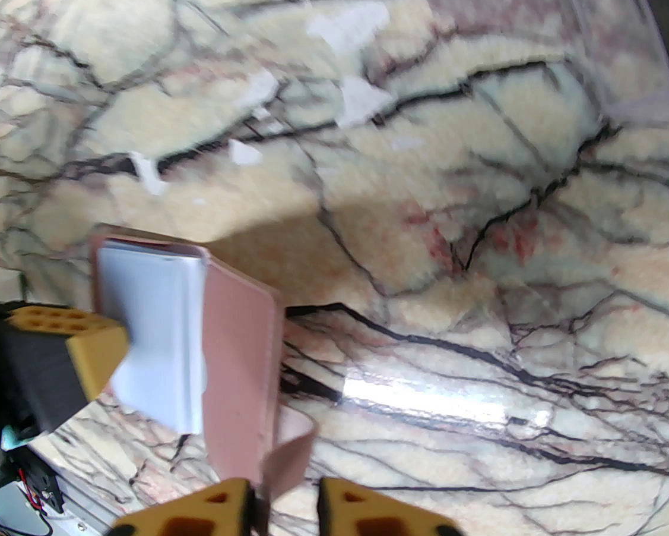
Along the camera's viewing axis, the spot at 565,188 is 5.2 in out.
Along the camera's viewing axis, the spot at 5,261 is 9.5 in out.
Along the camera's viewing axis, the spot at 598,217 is 5.1 in out.
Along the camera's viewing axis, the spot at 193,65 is 6.6 in out.
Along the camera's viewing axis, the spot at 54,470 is 10.7 in out.
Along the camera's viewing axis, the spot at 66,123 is 7.9 in out.
